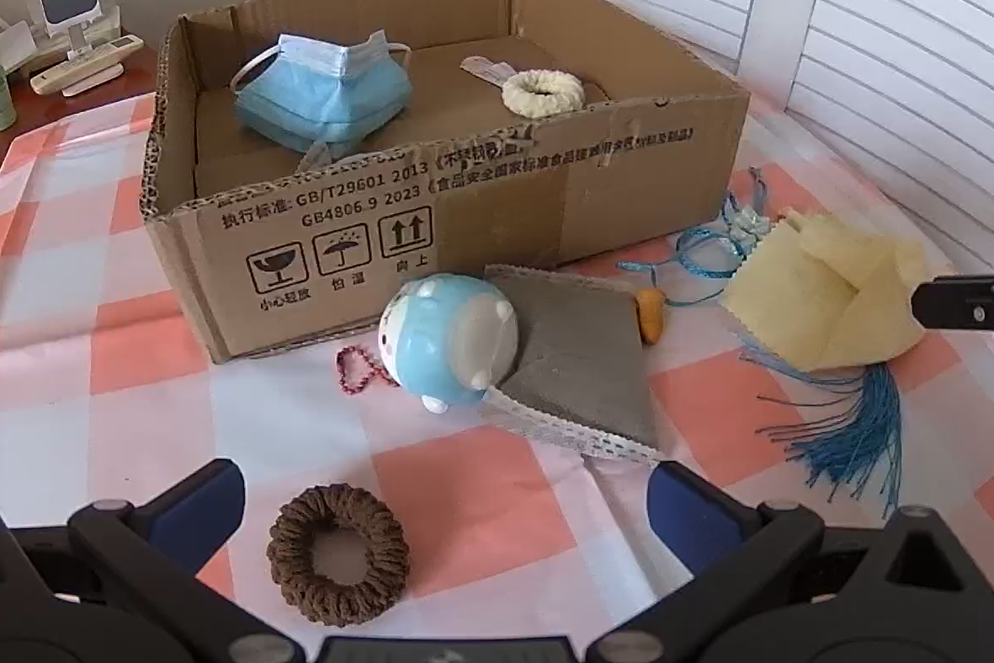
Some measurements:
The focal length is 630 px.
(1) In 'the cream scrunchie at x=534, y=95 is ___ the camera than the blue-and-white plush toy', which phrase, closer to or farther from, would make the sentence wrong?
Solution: closer to
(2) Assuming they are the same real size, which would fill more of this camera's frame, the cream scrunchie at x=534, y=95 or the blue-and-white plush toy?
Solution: the blue-and-white plush toy
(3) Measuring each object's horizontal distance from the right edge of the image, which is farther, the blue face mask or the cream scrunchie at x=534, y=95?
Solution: the blue face mask
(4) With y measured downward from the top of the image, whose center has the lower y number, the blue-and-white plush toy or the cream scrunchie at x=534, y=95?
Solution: the cream scrunchie
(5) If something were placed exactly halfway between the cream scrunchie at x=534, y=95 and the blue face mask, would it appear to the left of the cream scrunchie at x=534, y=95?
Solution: yes
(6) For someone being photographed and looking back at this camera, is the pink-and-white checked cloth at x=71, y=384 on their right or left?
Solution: right
